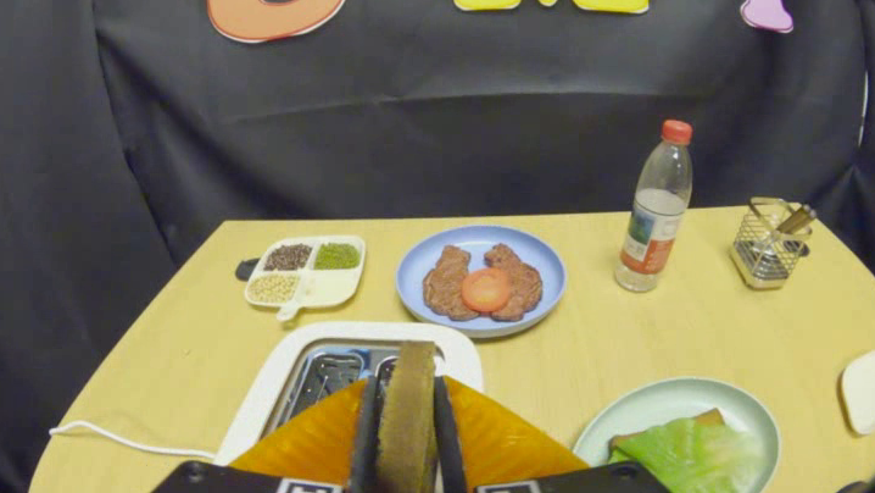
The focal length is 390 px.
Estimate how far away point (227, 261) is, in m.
0.595
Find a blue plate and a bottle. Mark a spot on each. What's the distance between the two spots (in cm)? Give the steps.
Blue plate: pixel (477, 237), depth ≈ 56.8 cm
Bottle: pixel (661, 204), depth ≈ 37.3 cm
Gap in the image plane ≈ 18.9 cm
Depth gap = 56.8 − 37.3 = 19.5 cm
Total distance = √(gap in the image plane² + depth gap²) = √(18.9² + 19.5²) = 27.2 cm
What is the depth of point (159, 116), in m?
0.702
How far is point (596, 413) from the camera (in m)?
0.292
